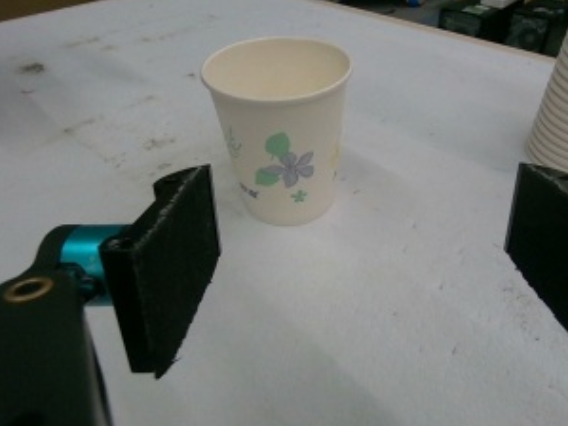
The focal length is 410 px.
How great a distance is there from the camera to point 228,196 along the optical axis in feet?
0.820

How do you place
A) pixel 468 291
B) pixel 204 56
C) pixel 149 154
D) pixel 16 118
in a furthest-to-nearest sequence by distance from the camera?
pixel 204 56, pixel 16 118, pixel 149 154, pixel 468 291

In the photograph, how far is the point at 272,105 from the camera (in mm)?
171

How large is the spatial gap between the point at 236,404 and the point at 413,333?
0.077 metres

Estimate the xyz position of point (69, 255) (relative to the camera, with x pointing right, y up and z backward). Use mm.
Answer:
(-40, -8, -83)

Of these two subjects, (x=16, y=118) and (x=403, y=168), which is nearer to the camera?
(x=403, y=168)

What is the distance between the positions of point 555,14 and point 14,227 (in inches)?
70.10

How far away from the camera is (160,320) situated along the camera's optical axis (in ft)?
0.252

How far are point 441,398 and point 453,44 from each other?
37.9cm

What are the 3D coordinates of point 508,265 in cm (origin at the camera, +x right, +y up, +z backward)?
(11.1, -2.6, -19.3)

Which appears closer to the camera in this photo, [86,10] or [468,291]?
[468,291]

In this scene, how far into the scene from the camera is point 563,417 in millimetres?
140

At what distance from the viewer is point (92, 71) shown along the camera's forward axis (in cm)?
40.8

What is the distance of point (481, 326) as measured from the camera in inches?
6.72

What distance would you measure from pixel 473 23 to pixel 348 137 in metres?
1.386

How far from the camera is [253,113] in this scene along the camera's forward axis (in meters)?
0.175

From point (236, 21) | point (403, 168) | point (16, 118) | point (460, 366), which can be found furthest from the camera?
point (236, 21)

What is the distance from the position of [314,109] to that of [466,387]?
12.8cm

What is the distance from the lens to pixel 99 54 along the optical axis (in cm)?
44.1

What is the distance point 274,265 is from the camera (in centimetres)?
20.7

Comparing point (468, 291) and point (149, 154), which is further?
point (149, 154)

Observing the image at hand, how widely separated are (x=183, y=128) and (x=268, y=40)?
4.69 inches

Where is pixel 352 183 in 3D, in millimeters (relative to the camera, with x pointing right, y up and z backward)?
(42, 18, -251)
